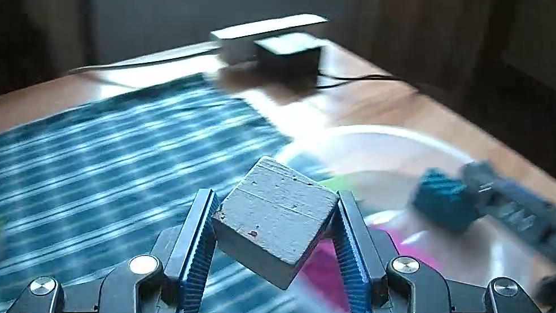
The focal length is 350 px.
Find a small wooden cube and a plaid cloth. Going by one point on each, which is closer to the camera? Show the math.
Small wooden cube: at (270, 222), depth ≈ 9.9 cm
Plaid cloth: at (84, 187), depth ≈ 27.0 cm
Depths: 9.9 < 27.0
Closer to the camera: small wooden cube
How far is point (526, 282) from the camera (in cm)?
20.4
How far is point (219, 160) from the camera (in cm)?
31.7
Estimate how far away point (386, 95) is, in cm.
45.2
